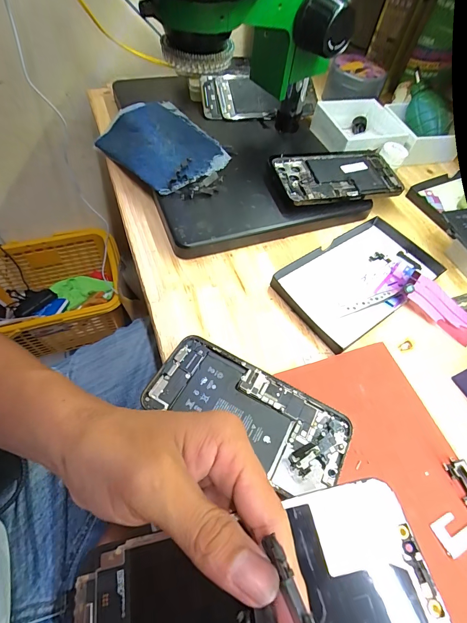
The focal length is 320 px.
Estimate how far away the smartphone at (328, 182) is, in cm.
40.1
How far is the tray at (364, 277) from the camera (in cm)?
34.8
